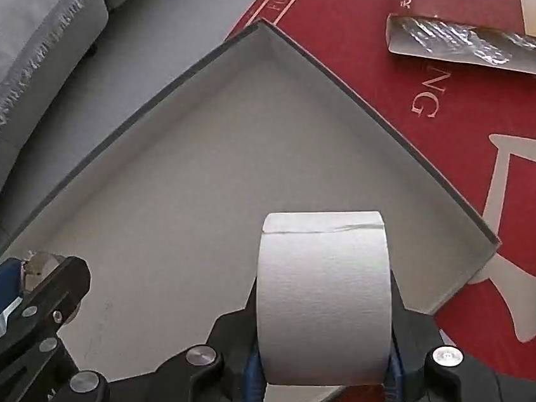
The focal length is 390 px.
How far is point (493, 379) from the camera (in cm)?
6.9
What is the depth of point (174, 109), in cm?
25.5
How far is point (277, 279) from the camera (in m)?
0.09
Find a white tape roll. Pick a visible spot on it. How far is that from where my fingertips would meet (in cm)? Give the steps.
Where the fingertips would meet: at (328, 290), depth ≈ 12.9 cm
White tape roll: at (322, 294), depth ≈ 8.6 cm
Forward = object depth − fingertip depth = 8.6 − 12.9 = -4.3 cm
Right of the fingertips ≈ -0.2 cm
Down from the fingertips ≈ -1.1 cm
Distance = √(forward² + right² + down²) = √((-4.3)² + (-0.2)² + (-1.1)²) = 4.4 cm
